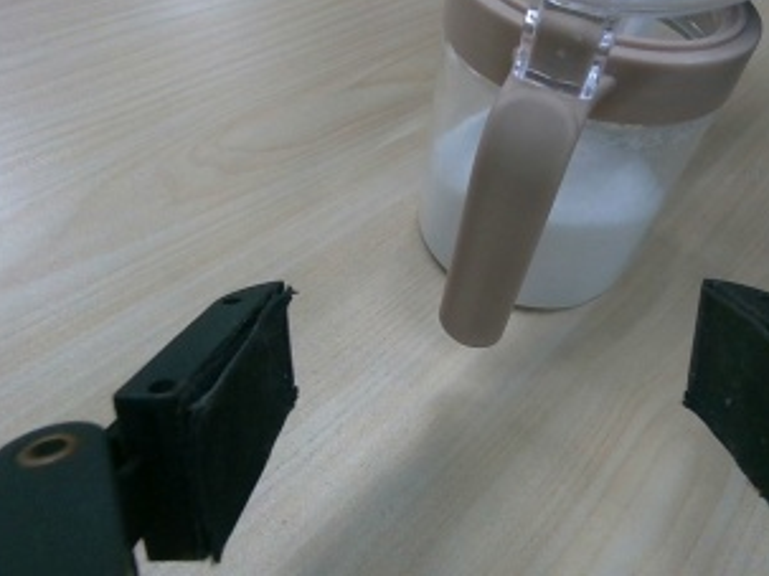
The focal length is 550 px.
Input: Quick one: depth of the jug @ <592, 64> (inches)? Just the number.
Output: 4
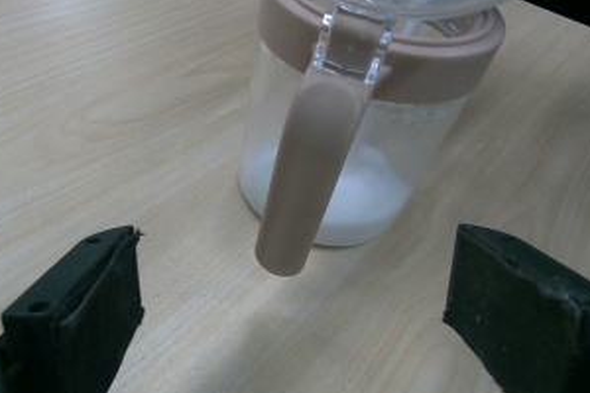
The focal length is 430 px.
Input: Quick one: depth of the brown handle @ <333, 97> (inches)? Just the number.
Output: 4
